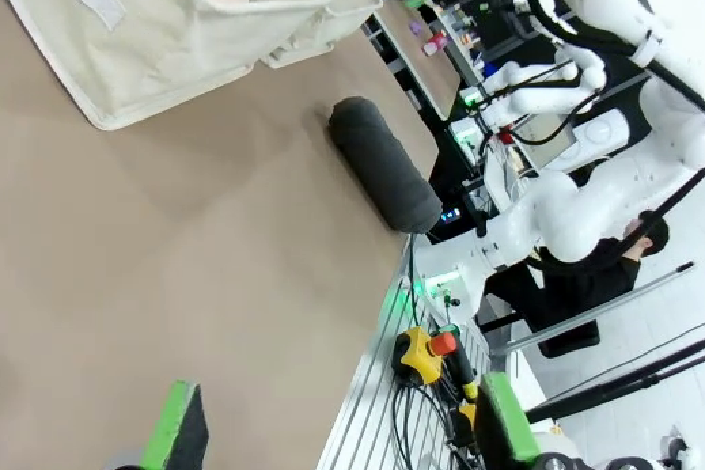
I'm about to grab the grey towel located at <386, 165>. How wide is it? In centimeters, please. 7.9 cm
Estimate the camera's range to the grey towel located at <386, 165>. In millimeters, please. 647 mm
